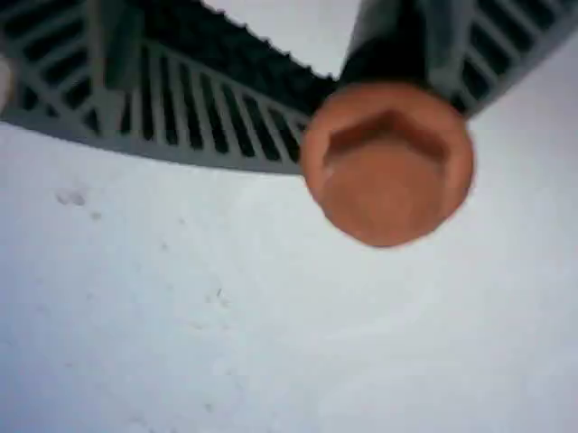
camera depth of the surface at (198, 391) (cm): 20.1
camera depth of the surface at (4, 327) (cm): 19.4
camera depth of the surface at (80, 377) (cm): 19.4
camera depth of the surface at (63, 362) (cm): 19.5
